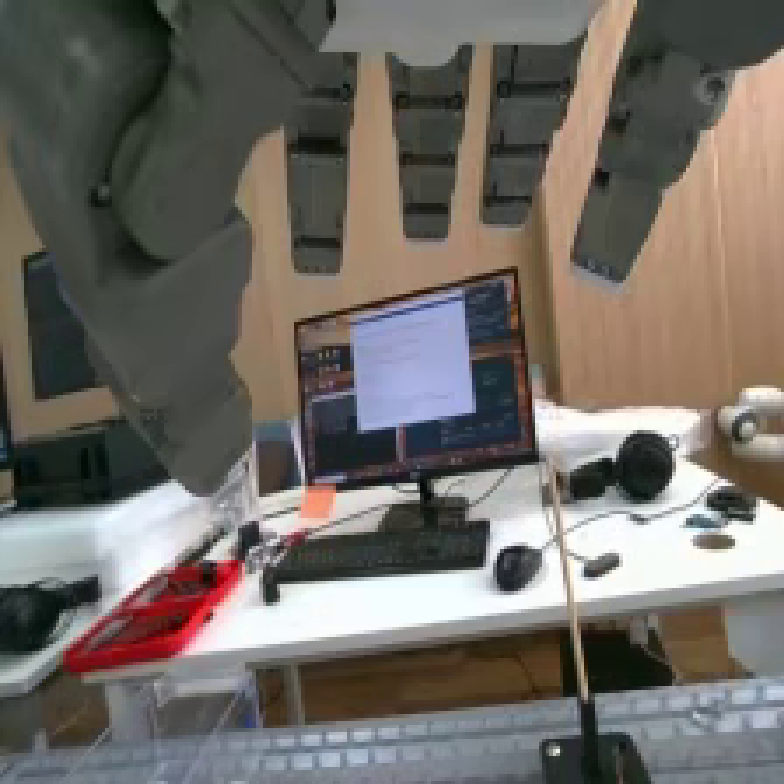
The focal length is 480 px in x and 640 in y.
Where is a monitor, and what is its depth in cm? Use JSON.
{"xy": [421, 386], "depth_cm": 108.5}
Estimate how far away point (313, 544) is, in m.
1.056
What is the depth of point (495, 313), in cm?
104.5
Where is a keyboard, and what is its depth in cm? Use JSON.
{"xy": [428, 551], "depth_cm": 90.8}
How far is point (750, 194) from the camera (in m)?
2.440
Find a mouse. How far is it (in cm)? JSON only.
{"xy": [516, 568], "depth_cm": 75.0}
